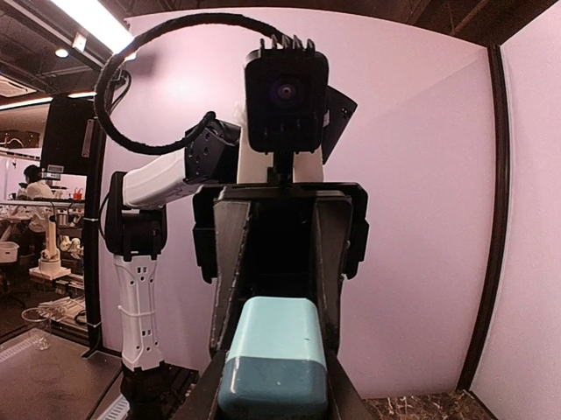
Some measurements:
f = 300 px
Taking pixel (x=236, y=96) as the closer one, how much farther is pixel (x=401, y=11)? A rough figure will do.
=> It's 1.88 m deeper.
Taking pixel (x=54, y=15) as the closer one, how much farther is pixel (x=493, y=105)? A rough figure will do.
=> It's 0.25 m deeper.
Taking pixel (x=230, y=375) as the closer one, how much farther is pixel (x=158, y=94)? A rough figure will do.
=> It's 0.59 m deeper.
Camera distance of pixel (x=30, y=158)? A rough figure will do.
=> About 2.97 m from the camera.
